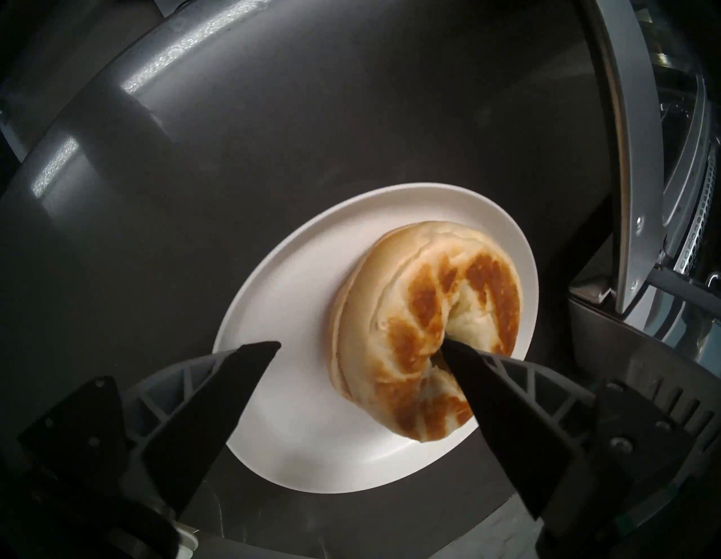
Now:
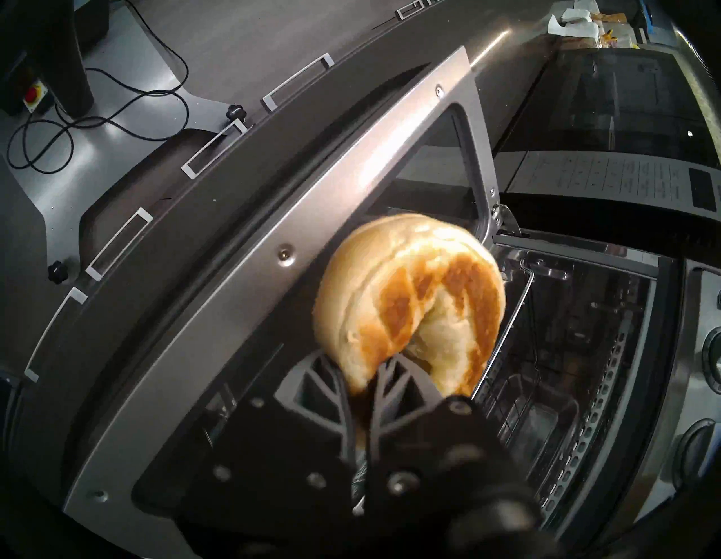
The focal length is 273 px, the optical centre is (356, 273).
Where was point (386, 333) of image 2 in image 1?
moved
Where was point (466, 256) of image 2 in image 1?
moved
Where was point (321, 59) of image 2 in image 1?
out of view
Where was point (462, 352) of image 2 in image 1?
moved
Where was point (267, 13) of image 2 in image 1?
out of view
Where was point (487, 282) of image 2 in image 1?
moved
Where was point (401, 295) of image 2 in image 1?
moved
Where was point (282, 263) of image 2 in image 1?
moved
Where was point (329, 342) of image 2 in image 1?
moved
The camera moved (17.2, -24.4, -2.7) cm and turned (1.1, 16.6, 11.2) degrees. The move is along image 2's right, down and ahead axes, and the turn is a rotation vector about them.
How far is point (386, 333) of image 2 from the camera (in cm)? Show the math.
Same point in image 1: it moved, so can't triangulate
Estimated depth ≈ 8.2 cm
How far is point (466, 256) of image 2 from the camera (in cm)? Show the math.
Same point in image 1: it moved, so can't triangulate
Estimated depth ≈ 9.4 cm
